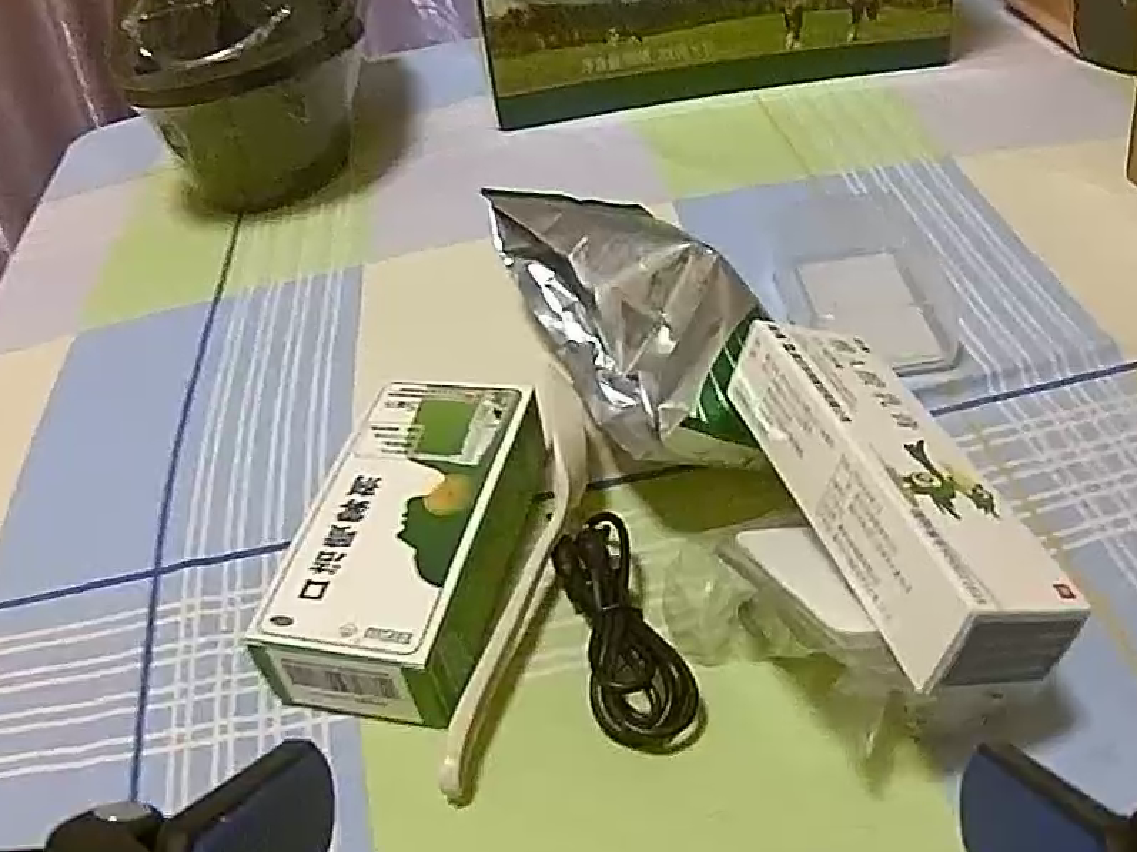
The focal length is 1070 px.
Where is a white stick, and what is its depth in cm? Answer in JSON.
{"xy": [515, 618], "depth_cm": 29.7}
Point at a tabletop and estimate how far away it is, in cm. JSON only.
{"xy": [130, 504], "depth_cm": 36.4}
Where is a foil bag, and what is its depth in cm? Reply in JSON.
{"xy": [629, 333], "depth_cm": 35.5}
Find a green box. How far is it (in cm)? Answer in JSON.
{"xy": [401, 575], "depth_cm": 28.9}
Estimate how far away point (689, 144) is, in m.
0.526
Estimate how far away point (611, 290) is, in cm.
36.7
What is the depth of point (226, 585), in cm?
33.2
